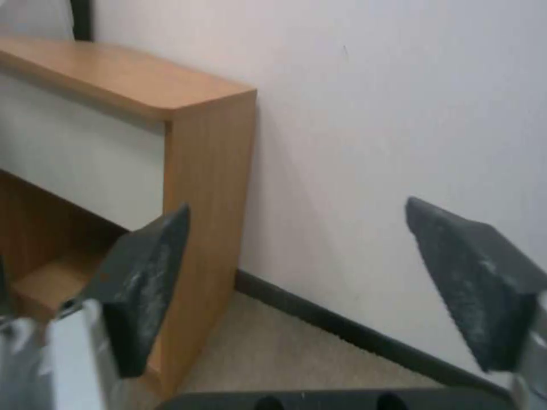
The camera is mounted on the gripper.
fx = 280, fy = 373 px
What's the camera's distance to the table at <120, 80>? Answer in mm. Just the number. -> 415
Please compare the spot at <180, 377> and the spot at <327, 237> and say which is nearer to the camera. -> spot at <180, 377>
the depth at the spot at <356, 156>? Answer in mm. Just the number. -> 641
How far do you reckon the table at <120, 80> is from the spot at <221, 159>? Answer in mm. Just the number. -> 196
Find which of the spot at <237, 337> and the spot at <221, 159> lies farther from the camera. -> spot at <237, 337>
